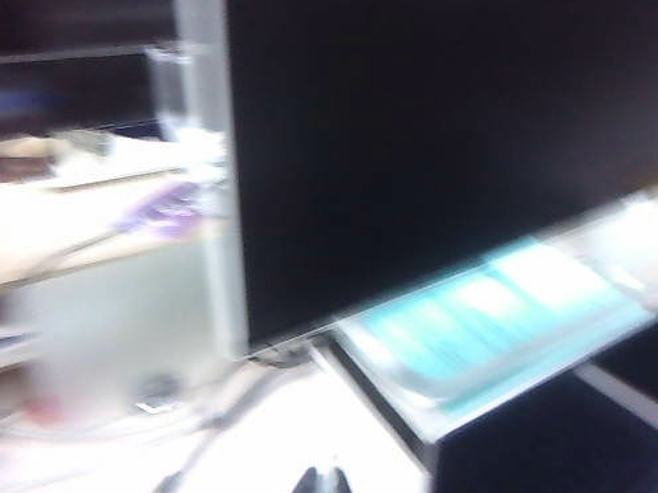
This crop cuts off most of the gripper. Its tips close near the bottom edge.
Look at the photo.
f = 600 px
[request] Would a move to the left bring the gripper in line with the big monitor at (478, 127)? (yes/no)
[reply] No.
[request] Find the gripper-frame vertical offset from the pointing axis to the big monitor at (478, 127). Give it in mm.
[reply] 51 mm down.
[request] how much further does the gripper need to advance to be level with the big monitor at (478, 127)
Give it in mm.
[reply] About 345 mm.
